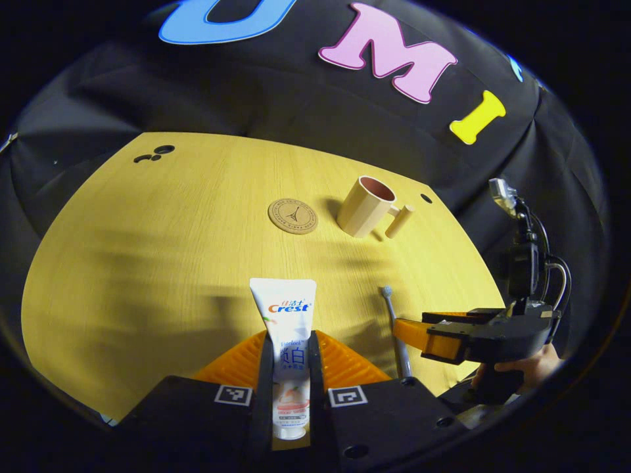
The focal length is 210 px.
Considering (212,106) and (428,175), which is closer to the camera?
(212,106)

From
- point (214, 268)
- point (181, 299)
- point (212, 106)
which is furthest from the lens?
point (212, 106)

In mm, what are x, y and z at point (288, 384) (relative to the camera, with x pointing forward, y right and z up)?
(102, -14, -107)

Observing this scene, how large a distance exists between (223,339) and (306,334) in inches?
5.11

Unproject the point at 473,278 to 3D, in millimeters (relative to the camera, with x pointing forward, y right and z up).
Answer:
(499, 489, -140)

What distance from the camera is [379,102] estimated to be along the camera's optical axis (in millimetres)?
440

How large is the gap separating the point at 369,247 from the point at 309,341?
30.1cm

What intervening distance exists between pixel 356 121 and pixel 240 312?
586 mm

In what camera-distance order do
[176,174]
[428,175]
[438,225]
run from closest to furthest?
[176,174]
[438,225]
[428,175]

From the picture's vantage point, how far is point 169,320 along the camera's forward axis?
176 mm

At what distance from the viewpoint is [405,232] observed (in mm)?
491

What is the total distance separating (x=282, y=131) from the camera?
51.9 cm

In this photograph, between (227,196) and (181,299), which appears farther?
(227,196)

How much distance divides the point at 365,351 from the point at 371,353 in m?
0.012

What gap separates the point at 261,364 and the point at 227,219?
0.271 m

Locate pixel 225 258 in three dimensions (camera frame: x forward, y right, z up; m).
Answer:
(0.262, -0.121, -0.034)

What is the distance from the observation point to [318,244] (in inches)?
13.80

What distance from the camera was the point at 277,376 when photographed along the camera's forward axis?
102 millimetres

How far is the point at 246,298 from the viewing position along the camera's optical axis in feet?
0.777

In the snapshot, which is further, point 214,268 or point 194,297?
point 214,268

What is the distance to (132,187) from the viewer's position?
0.872 ft

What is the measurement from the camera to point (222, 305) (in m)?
0.218

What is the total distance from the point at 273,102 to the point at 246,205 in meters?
0.331
